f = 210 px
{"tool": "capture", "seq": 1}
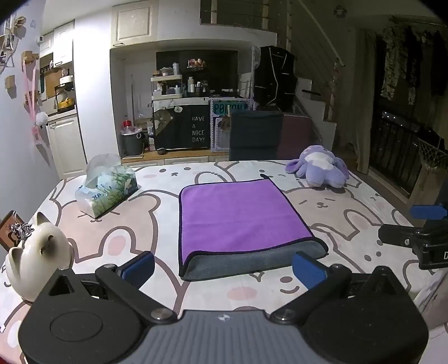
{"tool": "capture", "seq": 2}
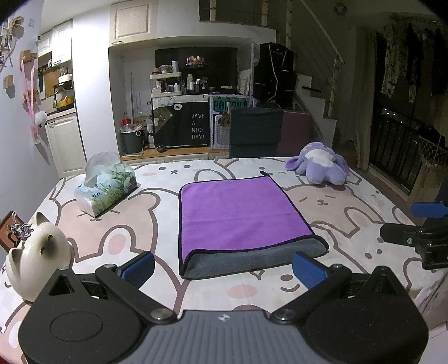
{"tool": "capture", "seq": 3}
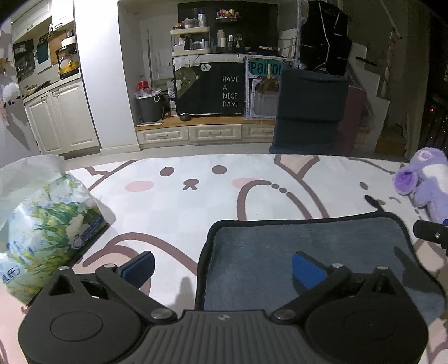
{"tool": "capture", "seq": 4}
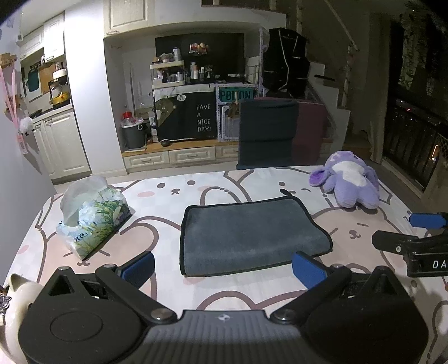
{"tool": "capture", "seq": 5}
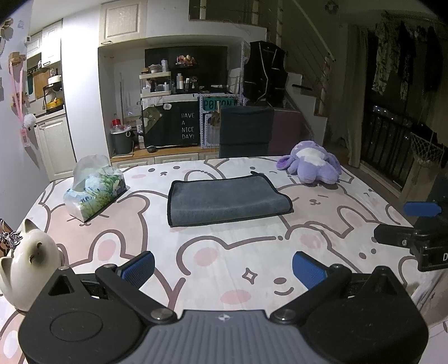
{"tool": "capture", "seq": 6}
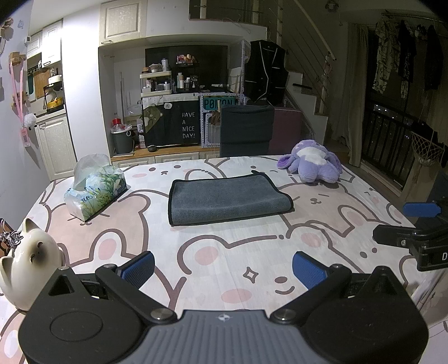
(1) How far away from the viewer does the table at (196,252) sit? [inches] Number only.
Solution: 15.5
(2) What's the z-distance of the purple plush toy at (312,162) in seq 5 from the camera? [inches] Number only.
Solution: 24.3
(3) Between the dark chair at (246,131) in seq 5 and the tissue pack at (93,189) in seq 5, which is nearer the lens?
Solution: tissue pack
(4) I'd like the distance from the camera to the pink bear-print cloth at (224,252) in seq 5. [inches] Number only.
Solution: 15.7
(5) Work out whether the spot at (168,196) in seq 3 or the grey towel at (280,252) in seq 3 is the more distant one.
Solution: spot at (168,196) in seq 3
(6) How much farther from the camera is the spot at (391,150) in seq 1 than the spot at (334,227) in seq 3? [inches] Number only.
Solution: 73.4
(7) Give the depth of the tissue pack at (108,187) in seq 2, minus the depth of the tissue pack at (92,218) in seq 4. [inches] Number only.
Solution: 4.1
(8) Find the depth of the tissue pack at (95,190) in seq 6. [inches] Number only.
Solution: 17.8
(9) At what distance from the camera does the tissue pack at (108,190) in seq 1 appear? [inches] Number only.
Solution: 18.9
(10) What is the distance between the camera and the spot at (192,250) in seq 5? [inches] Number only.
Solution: 15.6
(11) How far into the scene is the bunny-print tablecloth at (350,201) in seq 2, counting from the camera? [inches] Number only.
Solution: 21.8
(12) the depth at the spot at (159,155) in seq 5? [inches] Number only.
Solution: 83.2
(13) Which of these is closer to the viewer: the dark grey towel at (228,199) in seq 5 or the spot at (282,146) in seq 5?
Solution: dark grey towel at (228,199) in seq 5
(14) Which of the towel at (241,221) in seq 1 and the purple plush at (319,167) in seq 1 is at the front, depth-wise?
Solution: towel
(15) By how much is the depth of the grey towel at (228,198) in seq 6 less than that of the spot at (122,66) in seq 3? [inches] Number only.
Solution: 30.8
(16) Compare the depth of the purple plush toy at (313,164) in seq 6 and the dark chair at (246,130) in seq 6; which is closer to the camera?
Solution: purple plush toy
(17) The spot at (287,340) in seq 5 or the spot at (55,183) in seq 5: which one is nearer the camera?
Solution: spot at (287,340) in seq 5
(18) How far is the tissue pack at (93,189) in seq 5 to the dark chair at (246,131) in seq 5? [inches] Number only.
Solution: 43.1
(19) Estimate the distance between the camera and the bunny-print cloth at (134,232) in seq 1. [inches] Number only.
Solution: 17.2
